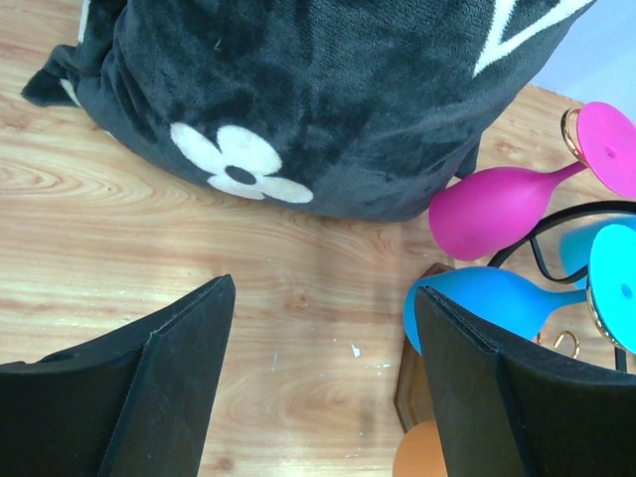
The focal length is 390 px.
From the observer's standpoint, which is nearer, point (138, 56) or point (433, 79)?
point (433, 79)

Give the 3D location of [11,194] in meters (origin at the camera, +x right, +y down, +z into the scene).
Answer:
(-0.295, -0.045, 0.362)

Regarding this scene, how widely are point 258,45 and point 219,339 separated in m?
0.183

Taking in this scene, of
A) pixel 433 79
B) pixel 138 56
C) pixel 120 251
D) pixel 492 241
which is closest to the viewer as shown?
pixel 433 79

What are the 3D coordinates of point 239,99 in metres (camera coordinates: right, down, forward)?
(-0.057, -0.096, 0.261)

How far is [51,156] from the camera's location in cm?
38.2

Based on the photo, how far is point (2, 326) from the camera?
1.092 ft

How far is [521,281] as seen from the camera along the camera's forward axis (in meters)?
0.283

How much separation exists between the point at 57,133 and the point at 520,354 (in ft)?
1.507

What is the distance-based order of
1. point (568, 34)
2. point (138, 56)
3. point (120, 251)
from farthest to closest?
point (568, 34)
point (120, 251)
point (138, 56)

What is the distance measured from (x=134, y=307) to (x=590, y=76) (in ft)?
2.614

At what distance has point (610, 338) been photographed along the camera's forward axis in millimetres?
204

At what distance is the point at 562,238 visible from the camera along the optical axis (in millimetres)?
609

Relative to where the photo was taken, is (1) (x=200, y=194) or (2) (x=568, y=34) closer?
(1) (x=200, y=194)

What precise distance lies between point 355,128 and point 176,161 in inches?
6.43

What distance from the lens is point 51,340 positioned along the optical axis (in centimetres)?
34.2

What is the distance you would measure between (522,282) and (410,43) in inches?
7.23

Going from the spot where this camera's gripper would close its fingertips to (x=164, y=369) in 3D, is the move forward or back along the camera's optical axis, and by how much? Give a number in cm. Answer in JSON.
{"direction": "back", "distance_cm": 6.2}

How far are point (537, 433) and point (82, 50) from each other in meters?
0.417

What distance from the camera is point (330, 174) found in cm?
30.7

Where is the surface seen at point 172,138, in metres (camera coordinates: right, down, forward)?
(-0.122, -0.083, 0.311)

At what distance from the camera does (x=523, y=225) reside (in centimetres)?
33.9

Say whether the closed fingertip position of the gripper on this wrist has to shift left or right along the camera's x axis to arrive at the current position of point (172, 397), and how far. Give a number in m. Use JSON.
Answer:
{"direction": "left", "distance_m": 0.036}

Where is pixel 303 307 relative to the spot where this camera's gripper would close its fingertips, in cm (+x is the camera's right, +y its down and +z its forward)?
(-2.2, 5.5, 28.4)

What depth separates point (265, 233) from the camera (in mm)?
441

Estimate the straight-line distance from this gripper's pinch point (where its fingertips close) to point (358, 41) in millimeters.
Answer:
148

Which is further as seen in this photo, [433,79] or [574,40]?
[574,40]
